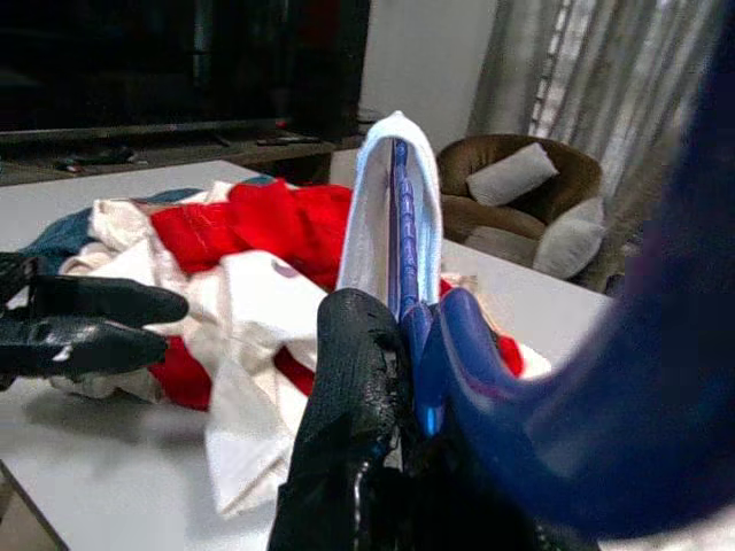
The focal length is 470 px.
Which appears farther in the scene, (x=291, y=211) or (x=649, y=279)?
(x=291, y=211)

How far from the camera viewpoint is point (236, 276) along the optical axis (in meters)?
0.365

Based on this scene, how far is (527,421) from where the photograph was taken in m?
0.064

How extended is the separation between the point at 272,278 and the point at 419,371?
302 mm

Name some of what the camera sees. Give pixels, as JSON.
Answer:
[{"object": "hanger", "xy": [402, 218]}]

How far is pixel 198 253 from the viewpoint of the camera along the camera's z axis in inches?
16.29

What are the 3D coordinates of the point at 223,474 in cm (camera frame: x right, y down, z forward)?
(-9.8, 13.7, 31.3)

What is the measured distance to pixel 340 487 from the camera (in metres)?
0.066

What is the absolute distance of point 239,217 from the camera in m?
0.464

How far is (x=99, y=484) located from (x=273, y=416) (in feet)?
0.415

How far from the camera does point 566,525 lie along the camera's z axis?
2.43 inches

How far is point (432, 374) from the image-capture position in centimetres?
7.5

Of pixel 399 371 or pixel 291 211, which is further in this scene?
pixel 291 211

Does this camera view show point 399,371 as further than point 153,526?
No

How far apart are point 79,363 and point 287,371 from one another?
0.198m

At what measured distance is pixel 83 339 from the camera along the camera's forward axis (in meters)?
0.204

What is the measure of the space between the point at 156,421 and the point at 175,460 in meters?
0.046

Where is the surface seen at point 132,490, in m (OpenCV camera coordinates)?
(-0.164, 0.152, 0.321)
